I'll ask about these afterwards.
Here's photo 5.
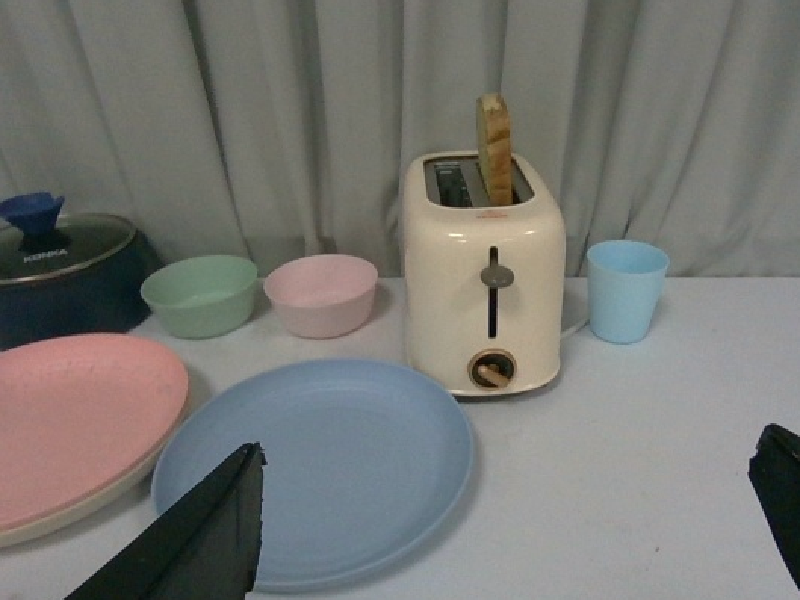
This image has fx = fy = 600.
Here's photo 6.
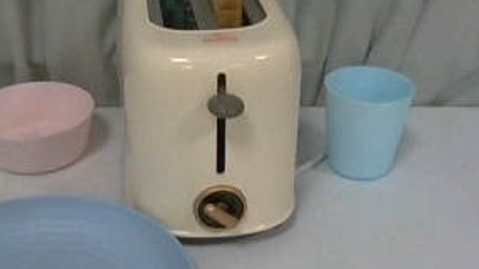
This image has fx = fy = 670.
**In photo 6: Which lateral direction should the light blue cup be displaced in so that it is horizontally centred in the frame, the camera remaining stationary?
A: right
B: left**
B

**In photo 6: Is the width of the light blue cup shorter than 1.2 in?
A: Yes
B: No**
B

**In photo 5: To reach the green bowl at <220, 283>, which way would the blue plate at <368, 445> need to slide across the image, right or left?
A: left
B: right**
A

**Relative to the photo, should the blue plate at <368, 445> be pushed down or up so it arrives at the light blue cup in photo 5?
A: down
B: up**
B

